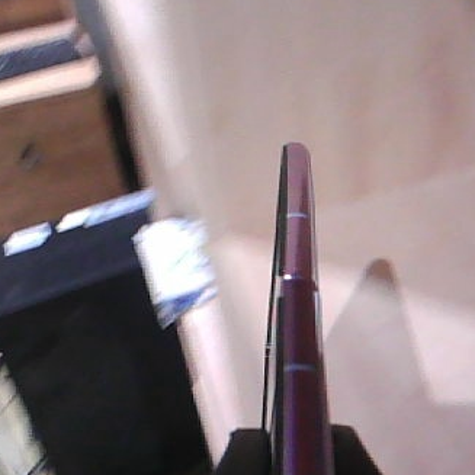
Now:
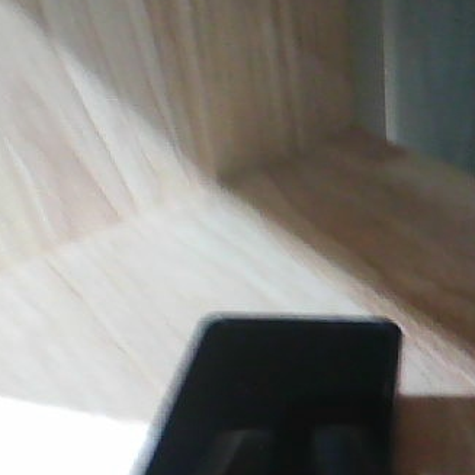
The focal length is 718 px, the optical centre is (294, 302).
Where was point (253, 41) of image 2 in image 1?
out of view
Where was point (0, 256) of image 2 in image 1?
[379, 181]
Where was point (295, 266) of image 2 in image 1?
out of view
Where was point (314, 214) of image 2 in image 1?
out of view
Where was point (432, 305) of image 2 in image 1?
out of view
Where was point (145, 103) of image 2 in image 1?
out of view
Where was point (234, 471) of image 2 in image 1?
on the gripper
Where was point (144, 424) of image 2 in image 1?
out of view
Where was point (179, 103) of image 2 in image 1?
out of view
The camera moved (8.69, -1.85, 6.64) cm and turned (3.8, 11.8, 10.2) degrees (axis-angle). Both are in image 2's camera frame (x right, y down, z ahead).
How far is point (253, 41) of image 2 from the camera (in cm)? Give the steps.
Same point in image 1: out of view, so can't triangulate
Depth by eye ~ 34.7 cm
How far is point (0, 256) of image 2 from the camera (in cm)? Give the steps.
Same point in image 1: (379, 181)
Lens distortion: small
Corrected for the turn = (379, 181) rotated by (-3.8, -11.8, -10.2) degrees = (213, 230)
Shift in x = 213 - 0 = 213 px
Pixels from centre = 213 - 294 = -81 px
Depth = (focal length * move right - pixels from centre * move ahead) / shift = (718 * 8.69 - (-81) * 6.64) / 213 = (6239.42 - (-537.84)) / 213 = 6777.26 / 213 = 31.8 cm
